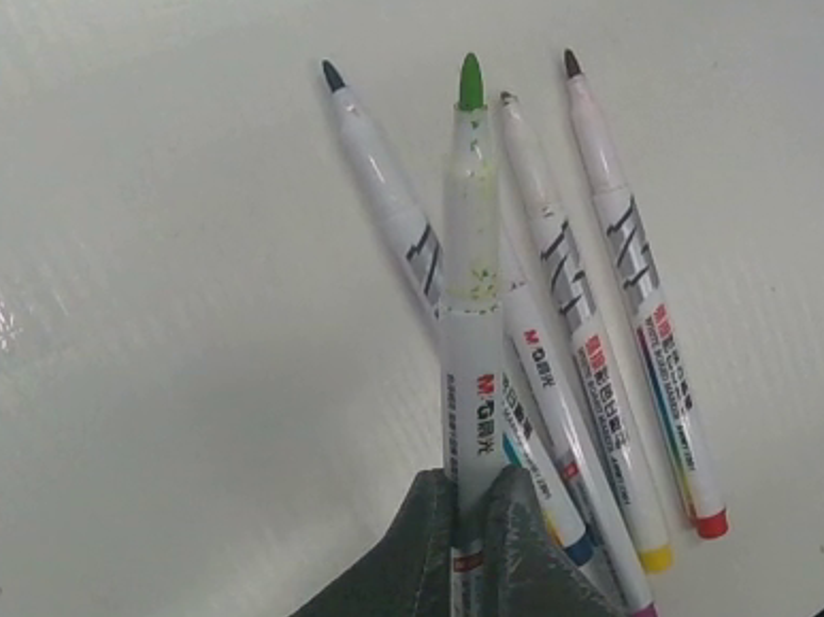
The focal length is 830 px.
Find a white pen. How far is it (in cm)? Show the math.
Location: (614, 203)
Endpoints: (570, 51), (714, 536)
Apparent span = sqrt((714 - 570)^2 + (536 - 51)^2) = 506 px
Physical span ≈ 13.4 cm
Depth = focal length * physical span / apparent span = 830 * 13.4 / 506 = 22.0 cm
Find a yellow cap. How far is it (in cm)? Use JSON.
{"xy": [656, 558], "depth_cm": 22.2}
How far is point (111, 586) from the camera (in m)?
0.174
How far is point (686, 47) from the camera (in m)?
0.222
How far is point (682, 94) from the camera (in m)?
0.222
